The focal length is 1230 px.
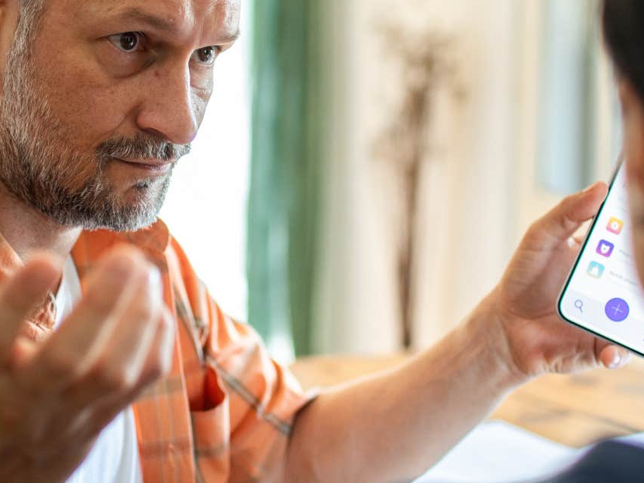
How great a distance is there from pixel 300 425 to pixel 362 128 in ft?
8.23

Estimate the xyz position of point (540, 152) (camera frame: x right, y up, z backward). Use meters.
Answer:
(0.56, 0.23, -3.21)

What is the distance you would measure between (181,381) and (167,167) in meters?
0.23

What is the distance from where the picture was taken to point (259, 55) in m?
4.04

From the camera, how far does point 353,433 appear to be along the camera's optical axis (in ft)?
4.46

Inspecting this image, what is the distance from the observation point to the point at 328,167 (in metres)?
3.96

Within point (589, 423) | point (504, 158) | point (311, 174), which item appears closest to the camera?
point (589, 423)

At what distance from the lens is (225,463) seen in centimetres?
131

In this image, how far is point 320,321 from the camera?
403 centimetres

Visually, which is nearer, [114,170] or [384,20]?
[114,170]

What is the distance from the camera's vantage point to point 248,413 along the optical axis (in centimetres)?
136

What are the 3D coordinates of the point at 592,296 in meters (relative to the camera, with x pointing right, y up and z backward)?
(0.27, -0.05, -1.25)

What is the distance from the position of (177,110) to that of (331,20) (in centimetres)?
272

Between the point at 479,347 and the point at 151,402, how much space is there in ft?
1.14

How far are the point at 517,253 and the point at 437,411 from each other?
20 cm

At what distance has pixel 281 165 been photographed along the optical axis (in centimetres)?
400

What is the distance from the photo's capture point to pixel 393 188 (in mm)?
3605

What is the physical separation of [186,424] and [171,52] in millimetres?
388

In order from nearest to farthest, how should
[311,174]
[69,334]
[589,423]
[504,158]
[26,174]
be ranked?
1. [69,334]
2. [26,174]
3. [589,423]
4. [504,158]
5. [311,174]

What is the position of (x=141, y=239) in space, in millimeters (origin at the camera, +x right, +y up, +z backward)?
(-204, 2, -1376)

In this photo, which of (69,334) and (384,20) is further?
(384,20)

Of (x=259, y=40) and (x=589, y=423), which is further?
(x=259, y=40)

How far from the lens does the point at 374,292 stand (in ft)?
12.7
